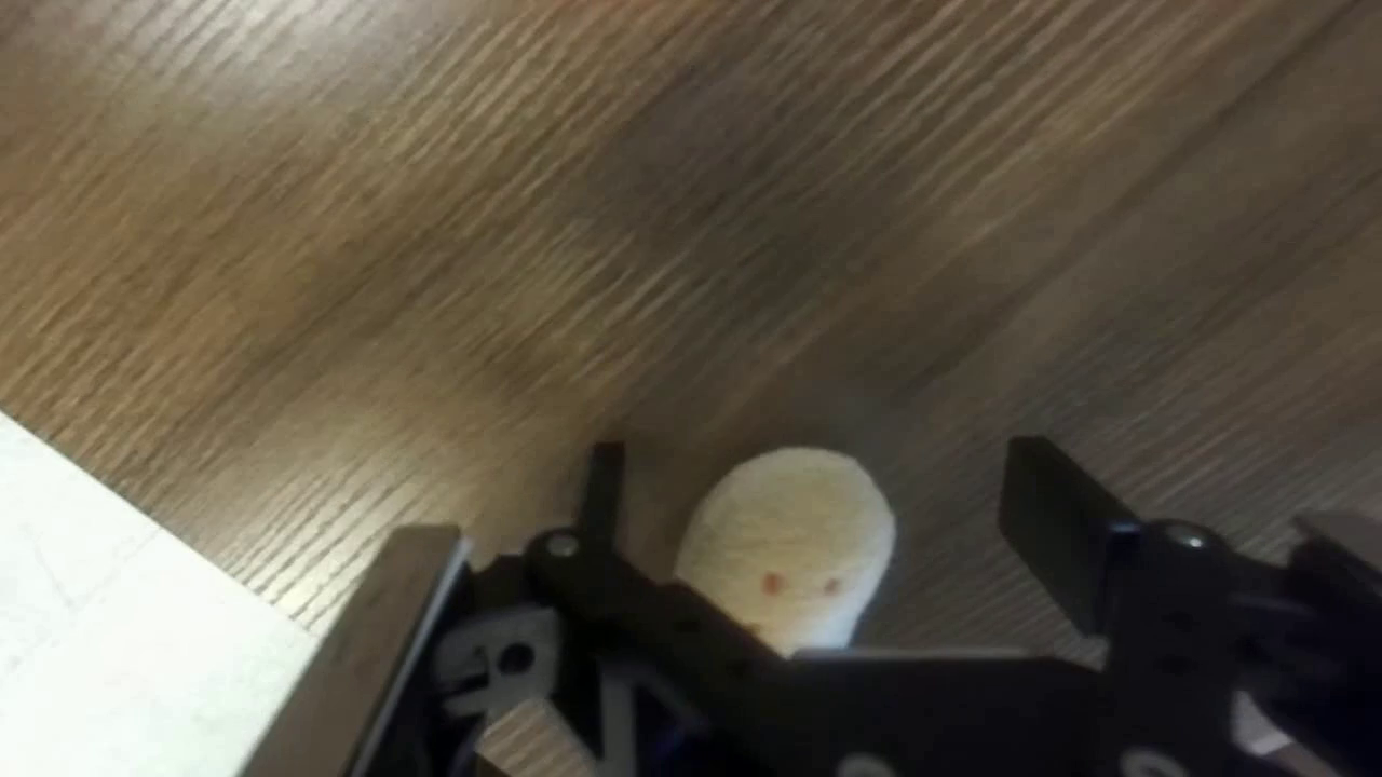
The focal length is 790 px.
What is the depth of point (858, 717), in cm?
7.6
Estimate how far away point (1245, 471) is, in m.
0.172
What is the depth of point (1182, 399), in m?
0.165
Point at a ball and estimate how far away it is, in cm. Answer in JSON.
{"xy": [794, 540], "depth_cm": 15.4}
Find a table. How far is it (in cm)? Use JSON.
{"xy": [1135, 269], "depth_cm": 15.4}
